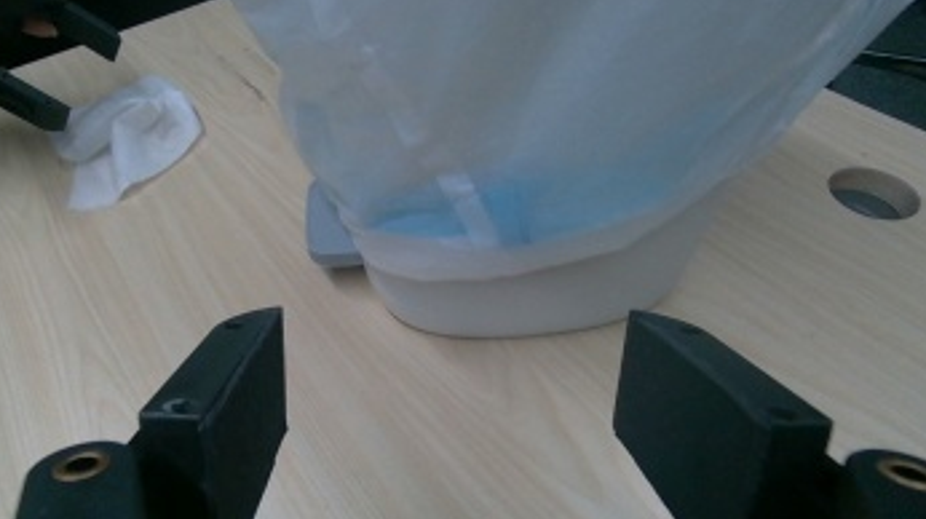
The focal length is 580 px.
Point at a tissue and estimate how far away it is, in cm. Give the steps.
Location: (129, 137)
Edge pixels: (72, 166), (194, 110)
Apparent size = sqrt((194 - 72)^2 + (166 - 110)^2) = 134 px
Physical size: about 10.0 cm
Distance = focal length * physical size / apparent size = 580 * 10.0 / 134 = 43.3 cm
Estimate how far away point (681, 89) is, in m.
0.179
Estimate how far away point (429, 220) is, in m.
0.234
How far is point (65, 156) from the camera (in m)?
0.433
